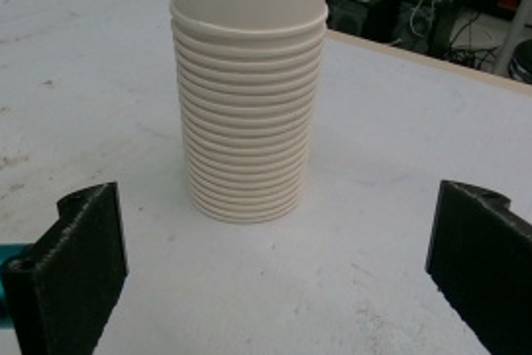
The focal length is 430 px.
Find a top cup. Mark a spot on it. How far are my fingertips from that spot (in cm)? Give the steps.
Where the fingertips would meet: pixel (276, 256), depth ~ 11.2 cm
Top cup: pixel (224, 16), depth ~ 17.0 cm
Ahead = object depth - fingertip depth = 17.0 - 11.2 = 5.8 cm
Right of the fingertips ~ -1.6 cm
Down from the fingertips ~ -9.2 cm
Total distance = sqrt(ahead**2 + right**2 + down**2) = sqrt(5.8**2 + (-1.6)**2 + (-9.2)**2) = 11.0 cm
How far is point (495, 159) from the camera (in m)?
0.296
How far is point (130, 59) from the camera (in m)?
0.406
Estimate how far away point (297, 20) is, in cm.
17.5
